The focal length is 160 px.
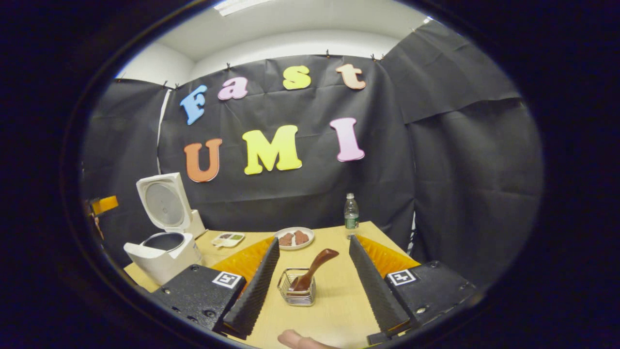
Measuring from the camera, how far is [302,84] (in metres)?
0.894

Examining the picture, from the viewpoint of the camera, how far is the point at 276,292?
32.1 cm

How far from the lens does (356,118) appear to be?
87.6 cm

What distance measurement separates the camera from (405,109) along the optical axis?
2.634ft

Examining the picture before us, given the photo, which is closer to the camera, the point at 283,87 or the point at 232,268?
the point at 232,268

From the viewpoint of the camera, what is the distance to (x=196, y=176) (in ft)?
2.626

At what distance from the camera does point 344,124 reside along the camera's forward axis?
0.880 m

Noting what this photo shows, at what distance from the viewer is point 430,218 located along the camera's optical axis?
70.3 cm

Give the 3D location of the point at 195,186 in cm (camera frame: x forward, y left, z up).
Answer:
(79.8, 74.4, -6.4)

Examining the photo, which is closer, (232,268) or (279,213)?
(232,268)

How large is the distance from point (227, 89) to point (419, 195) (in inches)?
59.43

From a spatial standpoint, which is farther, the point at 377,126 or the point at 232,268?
the point at 377,126

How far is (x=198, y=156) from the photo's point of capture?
31.51 inches

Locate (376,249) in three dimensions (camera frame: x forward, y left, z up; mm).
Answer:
(110, -54, -69)

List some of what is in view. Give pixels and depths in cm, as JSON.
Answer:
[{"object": "chopstick holder", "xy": [296, 288], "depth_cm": 27.0}]

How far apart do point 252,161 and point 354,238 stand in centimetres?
85.9

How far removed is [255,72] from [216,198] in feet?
3.367

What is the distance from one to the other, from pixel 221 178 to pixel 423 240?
1.391 m
